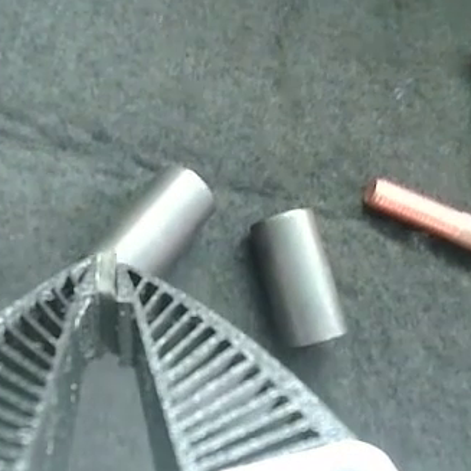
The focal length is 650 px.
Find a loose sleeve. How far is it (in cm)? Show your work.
Pixel: (162, 219)
Opposite edges: (137, 203), (186, 245)
Size in the image = √((186 − 137)² + (245 − 203)²) = 65 px
Physical size ≈ 1.6 cm
Depth = focal length × physical size ÷ size in the image = 650 × 1.6 ÷ 65 = 16.0 cm
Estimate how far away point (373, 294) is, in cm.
17.6
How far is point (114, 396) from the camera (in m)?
0.15
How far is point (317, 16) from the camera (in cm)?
20.6
